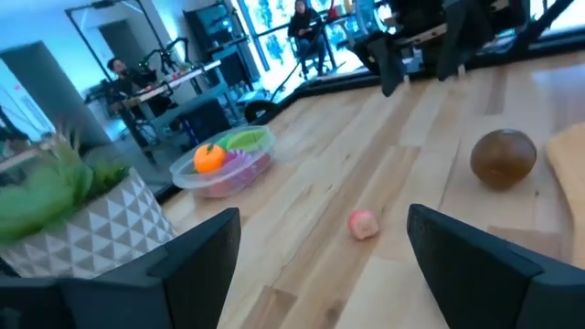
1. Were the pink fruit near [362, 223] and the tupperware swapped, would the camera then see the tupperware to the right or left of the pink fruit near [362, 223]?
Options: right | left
right
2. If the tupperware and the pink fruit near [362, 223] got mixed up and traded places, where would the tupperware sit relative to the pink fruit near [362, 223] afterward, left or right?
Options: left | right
right
